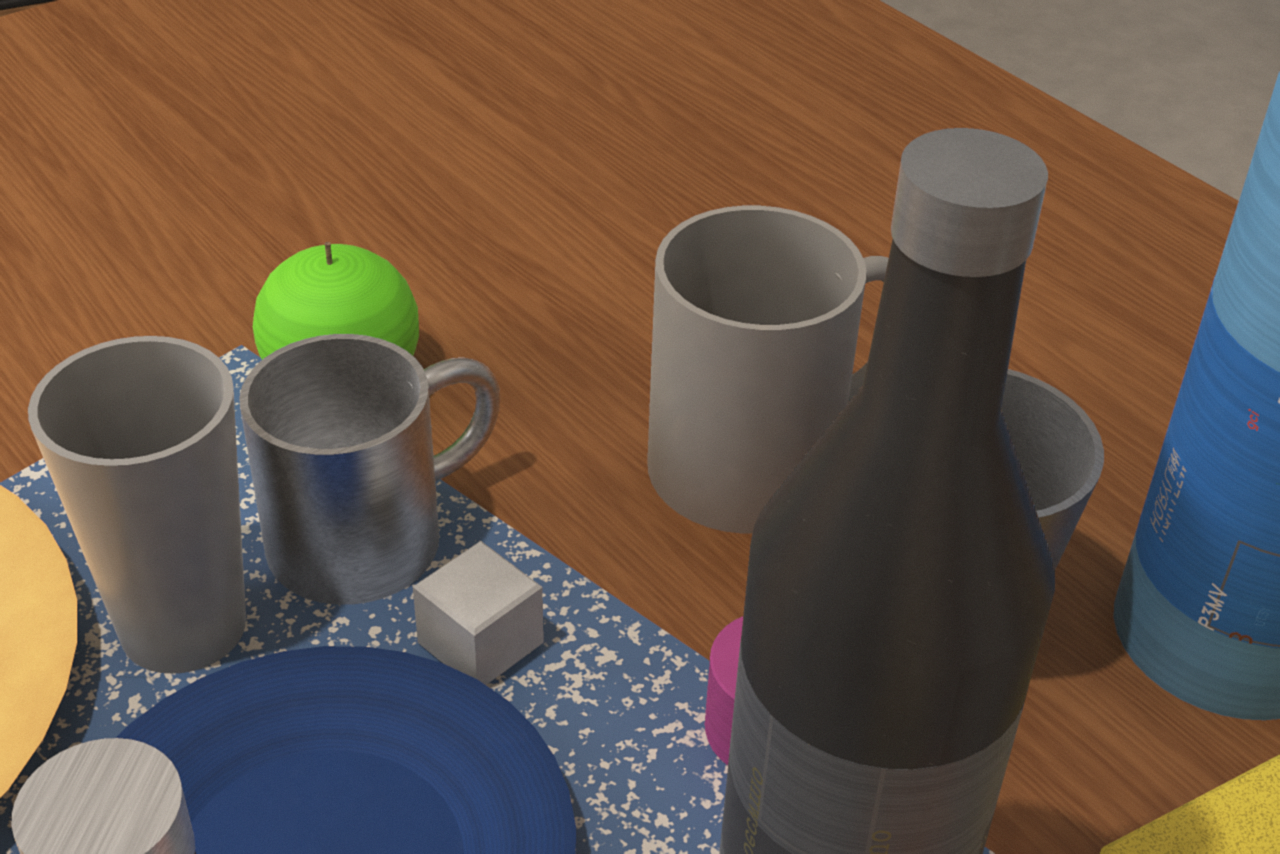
Measured from the camera, the mug @ (745, 374) is 25.1 inches away.
Measured from the camera, the spot at (341, 234) is 33.2 inches away.
Measured from the camera, the cup @ (155, 503) is 22.1 inches away.
